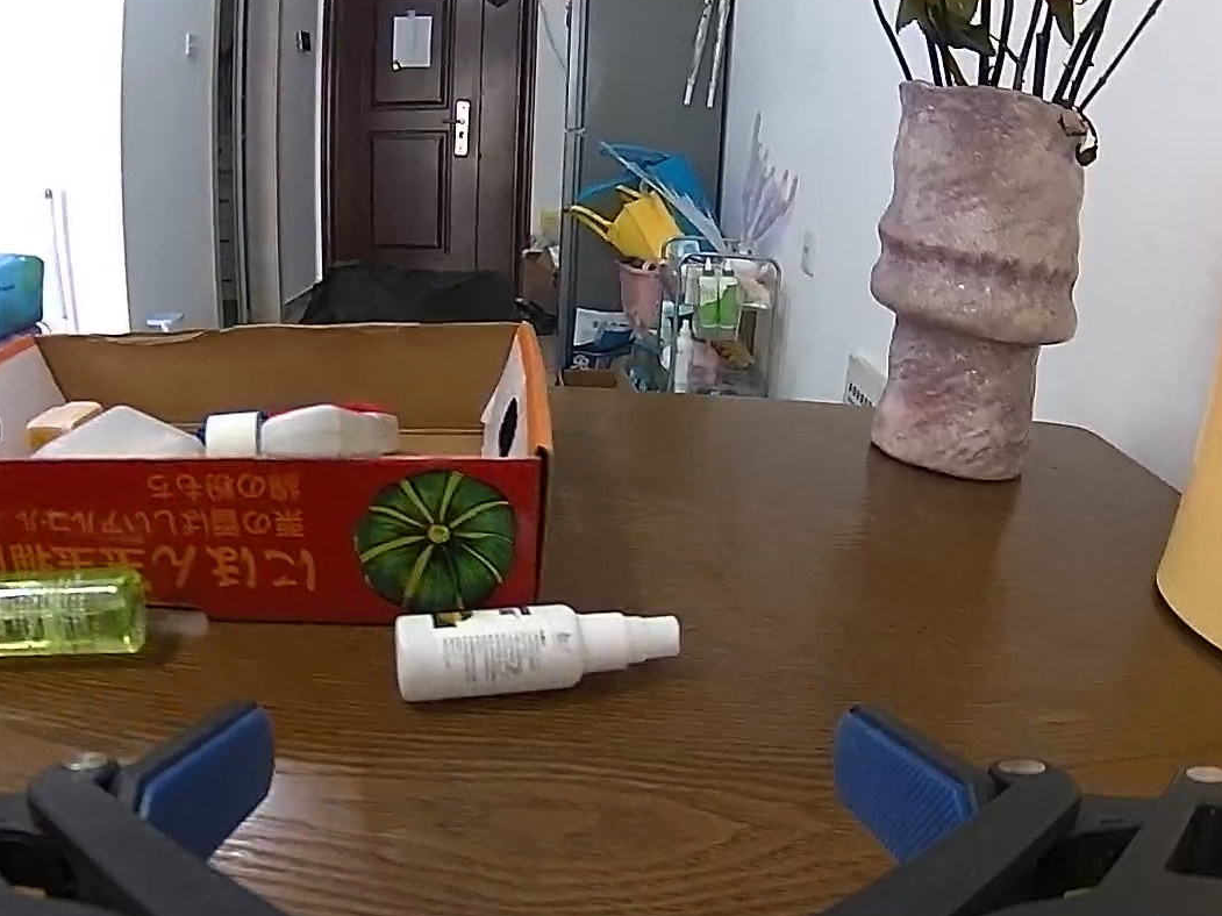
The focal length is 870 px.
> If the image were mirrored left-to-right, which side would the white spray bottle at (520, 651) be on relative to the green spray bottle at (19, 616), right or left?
left
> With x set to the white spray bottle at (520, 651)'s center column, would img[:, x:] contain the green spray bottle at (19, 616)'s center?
no
